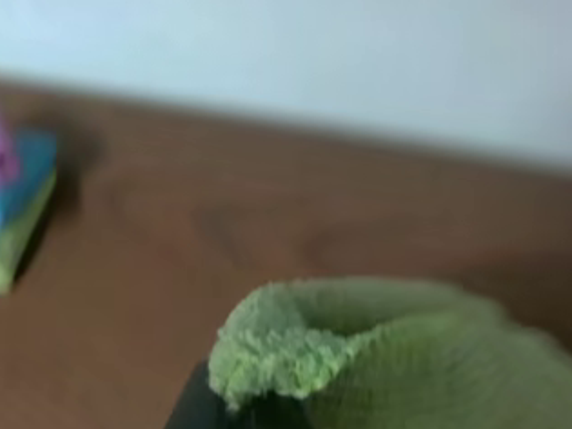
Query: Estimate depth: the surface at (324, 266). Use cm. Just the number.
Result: 45
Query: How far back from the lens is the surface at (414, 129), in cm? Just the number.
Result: 49
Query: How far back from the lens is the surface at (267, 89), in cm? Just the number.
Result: 52
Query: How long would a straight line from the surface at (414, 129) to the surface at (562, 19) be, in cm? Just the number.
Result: 14
